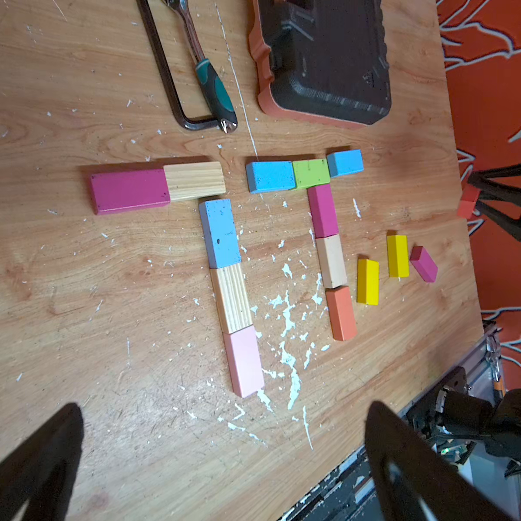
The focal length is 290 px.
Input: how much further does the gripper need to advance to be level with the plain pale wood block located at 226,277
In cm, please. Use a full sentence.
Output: For the fingertips to be even with the plain pale wood block located at 226,277, the arm must advance 17.7 cm.
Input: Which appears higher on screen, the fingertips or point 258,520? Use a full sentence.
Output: In the photo, the fingertips appear higher than point 258,520.
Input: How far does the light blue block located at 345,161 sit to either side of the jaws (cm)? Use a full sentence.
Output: The lateral move that lines the hand up with the light blue block located at 345,161 is 16.3 cm to the right.
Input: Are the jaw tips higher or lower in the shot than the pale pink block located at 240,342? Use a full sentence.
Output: The jaw tips are lower in the shot.
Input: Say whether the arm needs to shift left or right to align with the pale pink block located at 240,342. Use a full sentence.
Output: Measured against the claw, the pale pink block located at 240,342 lies right.
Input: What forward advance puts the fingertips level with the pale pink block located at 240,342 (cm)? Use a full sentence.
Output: Measured along the approach axis, the fingertips are short of the pale pink block located at 240,342 by 15.5 cm.
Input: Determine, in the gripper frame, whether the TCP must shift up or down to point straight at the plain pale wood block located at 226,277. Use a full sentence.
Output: To aim directly at the plain pale wood block located at 226,277, the end effector must shift, in its own frame, down.
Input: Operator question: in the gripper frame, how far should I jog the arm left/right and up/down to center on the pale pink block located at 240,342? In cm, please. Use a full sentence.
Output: In the gripper's own frame, pointing the fingers straight at the pale pink block located at 240,342 calls for a shift of 1.7 cm to the right and 11.4 cm down.
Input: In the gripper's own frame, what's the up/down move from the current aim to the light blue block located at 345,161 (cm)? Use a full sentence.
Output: Seen from the wrist camera, the light blue block located at 345,161 sits off the gripper axis vertically, at 1.3 cm up.
